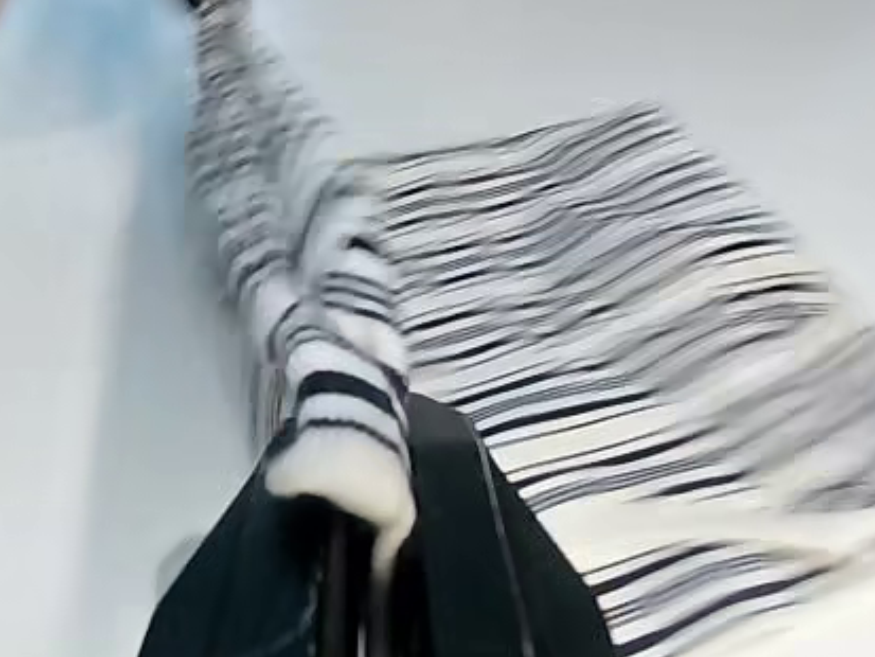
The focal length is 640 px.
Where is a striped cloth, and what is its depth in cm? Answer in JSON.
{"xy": [710, 429], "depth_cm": 23.0}
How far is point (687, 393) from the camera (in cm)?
23.9
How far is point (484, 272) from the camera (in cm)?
27.1
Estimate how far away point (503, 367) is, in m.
0.238
